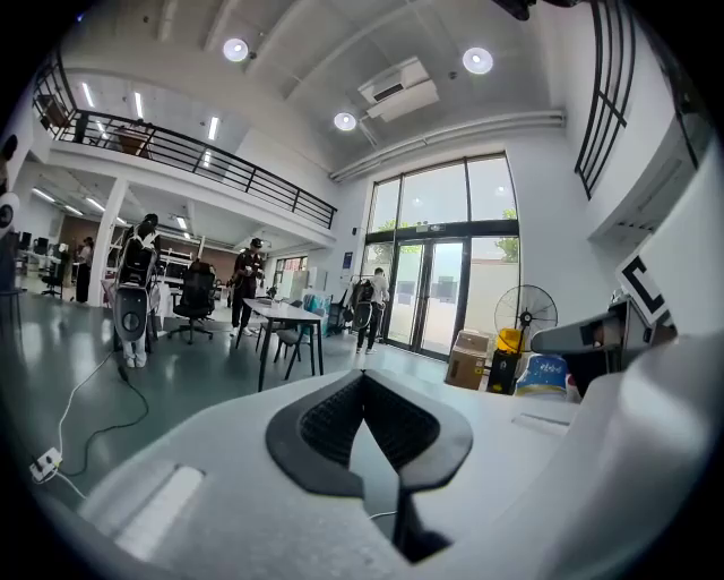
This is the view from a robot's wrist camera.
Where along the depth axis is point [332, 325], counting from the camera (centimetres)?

about 435.9 cm

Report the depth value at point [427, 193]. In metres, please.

about 3.810 m

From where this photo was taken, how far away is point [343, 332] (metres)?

about 4.493 m

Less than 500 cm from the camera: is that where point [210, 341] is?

yep

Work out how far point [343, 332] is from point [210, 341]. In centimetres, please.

about 307.4 cm

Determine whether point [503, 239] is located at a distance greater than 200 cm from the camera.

yep

